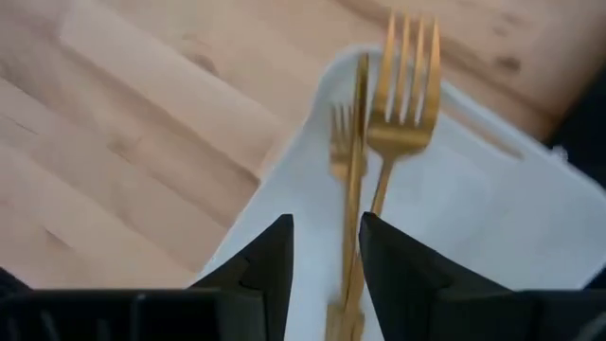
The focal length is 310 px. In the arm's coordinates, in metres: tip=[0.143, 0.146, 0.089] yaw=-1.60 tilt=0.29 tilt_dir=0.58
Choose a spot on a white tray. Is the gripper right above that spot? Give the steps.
White tray: at (506, 211)
Going straight down, the gripper lands at: (342, 180)
Error right in the picture ≈ 0.108 m
Error up in the picture ≈ -0.017 m
Picture right, in the arm's axes = (cos(yaw), sin(yaw)) = (cos(-1.60), sin(-1.60)) = (-0.029, -1.000)
Picture up, in the arm's axes = (-sin(yaw), cos(yaw)) = (1.000, -0.029)
Move = error right × picture right + error up × picture up = 0.108 × (-0.029, -1.000) + (-0.017) × (1.000, -0.029) = (-0.020, -0.108) m
Target = tip + move = (0.143, 0.146) + (-0.020, -0.108) = (0.123, 0.038) m
Distance to move = √((-0.020)² + (-0.108)²) = 0.110 m
Lined up (within 0.02 m)? 0.110 ≥ 0.02, so no
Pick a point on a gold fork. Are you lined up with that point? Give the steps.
Gold fork: at (399, 137)
Going straight down, the gripper lands at: (342, 180)
Error right in the picture ≈ 0.027 m
Error up in the picture ≈ 0.031 m
Picture right, in the arm's axes = (cos(yaw), sin(yaw)) = (cos(-1.60), sin(-1.60)) = (-0.029, -1.000)
Picture up, in the arm's axes = (-sin(yaw), cos(yaw)) = (1.000, -0.029)
Move = error right × picture right + error up × picture up = 0.027 × (-0.029, -1.000) + 0.031 × (1.000, -0.029) = (0.030, -0.028) m
Target = tip + move = (0.143, 0.146) + (0.030, -0.028) = (0.173, 0.118) m
Distance to move = √(0.030² + (-0.028)²) = 0.041 m
Lined up (within 0.02 m)? 0.041 ≥ 0.02, so no
